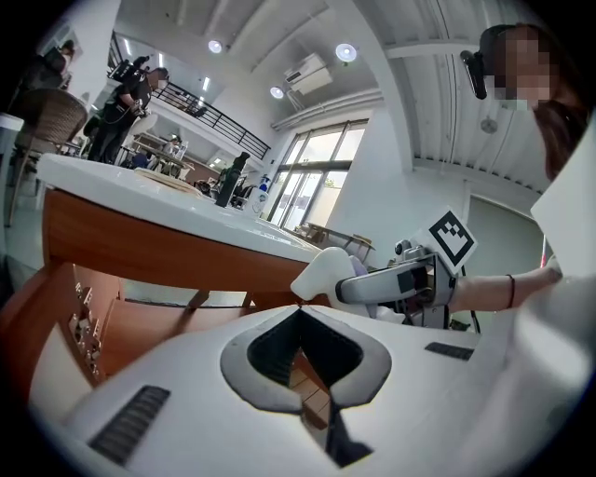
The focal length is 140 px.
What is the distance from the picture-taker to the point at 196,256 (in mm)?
146

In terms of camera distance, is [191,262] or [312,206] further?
[312,206]

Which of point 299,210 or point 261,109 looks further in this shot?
point 261,109

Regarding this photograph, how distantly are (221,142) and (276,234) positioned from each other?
19.533 feet

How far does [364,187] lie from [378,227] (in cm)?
86.9

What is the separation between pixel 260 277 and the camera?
221mm

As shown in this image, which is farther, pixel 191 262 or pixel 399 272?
pixel 191 262

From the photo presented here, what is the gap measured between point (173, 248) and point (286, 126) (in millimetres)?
6785

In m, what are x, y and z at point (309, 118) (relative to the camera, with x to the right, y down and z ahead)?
(0.386, -4.394, 4.360)

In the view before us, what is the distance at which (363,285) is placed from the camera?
0.12 m

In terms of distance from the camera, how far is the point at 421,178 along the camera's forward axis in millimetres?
1855

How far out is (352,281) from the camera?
4.96 inches

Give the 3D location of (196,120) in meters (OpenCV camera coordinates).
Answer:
(-3.606, -4.044, 3.408)

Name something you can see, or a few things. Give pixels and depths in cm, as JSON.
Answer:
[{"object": "soap dish", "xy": [323, 274], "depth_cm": 15.5}]

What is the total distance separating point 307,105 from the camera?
4.22 meters

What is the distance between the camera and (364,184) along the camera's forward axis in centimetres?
254.2

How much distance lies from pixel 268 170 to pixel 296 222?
2775 mm

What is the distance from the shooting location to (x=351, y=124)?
3.56 meters
